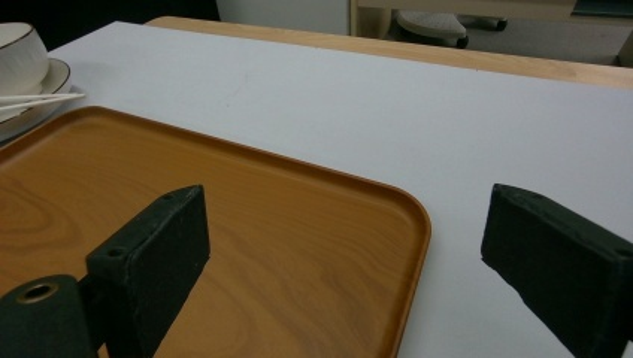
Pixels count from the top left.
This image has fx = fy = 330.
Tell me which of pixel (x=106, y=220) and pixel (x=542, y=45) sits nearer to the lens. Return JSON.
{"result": "pixel (x=106, y=220)"}
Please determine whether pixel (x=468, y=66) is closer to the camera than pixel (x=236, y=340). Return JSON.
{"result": false}
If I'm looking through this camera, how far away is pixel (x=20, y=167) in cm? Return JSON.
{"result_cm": 29.4}
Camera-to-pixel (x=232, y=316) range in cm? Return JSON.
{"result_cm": 18.2}
